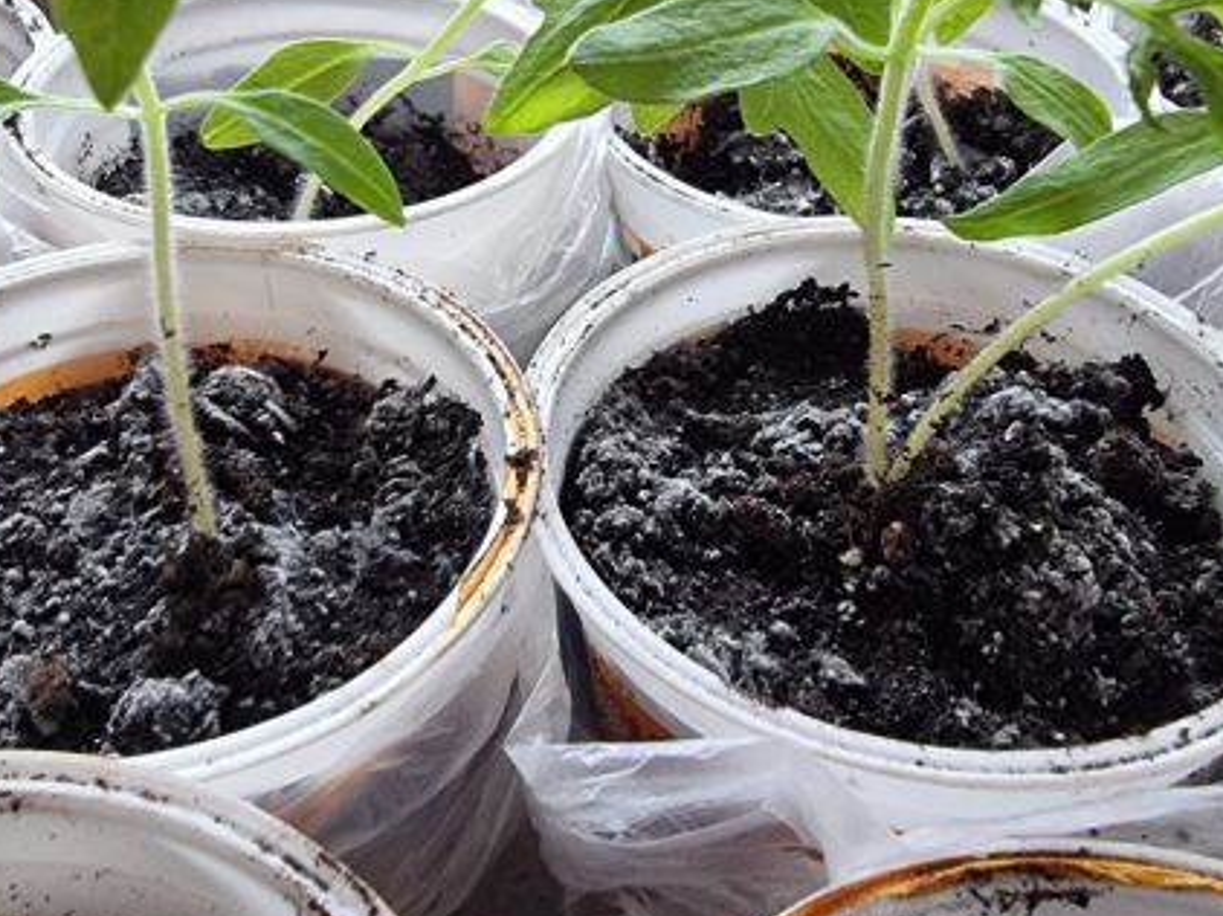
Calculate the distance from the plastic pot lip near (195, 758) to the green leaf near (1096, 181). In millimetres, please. 110 mm.
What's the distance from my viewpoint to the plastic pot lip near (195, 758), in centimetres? 20.3 cm.
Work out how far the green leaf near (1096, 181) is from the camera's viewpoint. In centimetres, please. 19.6 cm.
